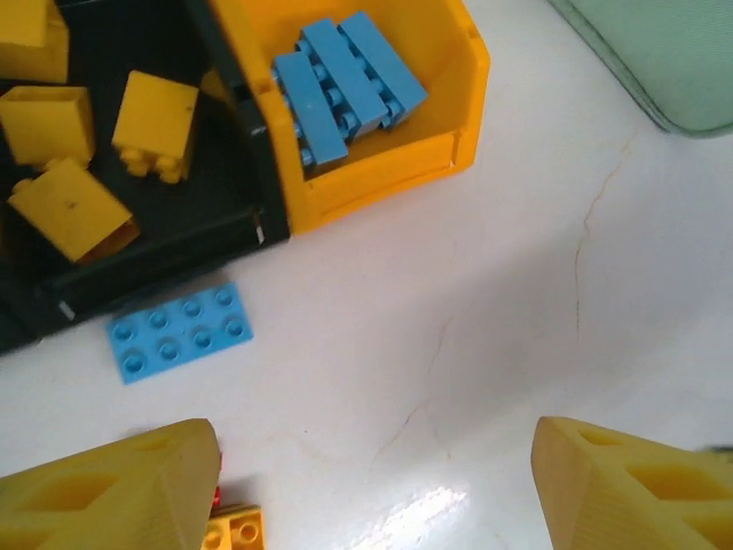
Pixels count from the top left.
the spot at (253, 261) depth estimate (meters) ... 0.254
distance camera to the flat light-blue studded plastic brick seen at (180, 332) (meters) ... 0.219
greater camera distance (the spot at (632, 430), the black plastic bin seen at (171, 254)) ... spot at (632, 430)
